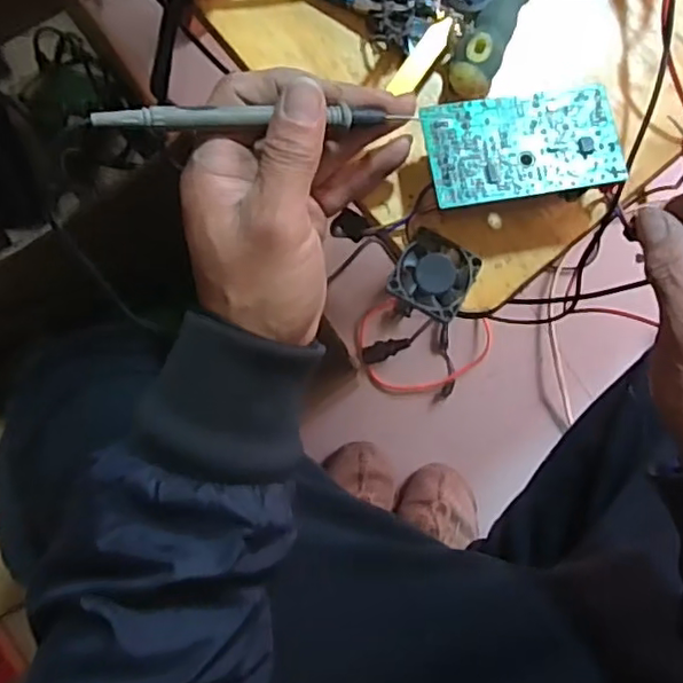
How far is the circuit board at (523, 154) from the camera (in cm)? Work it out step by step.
Opposite edges: (428, 160), (617, 131)
True size ≈ 9.8 cm
Size in pixels = √((617 - 428)² + (160 - 131)²) = 191 px
Focal length ≈ 680 px
Distance from the camera = focal length · true size / size in pixels = 680 · 9.8 / 191 = 34.9 cm
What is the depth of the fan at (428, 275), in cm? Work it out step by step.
Opposite edges: (446, 238), (405, 316)
True size ≈ 4.7 cm
Size in pixels = √((446 - 405)² + (316 - 238)²) = 88 px
Distance from the camera = focal length · true size / size in pixels = 680 · 4.7 / 88 = 36.3 cm
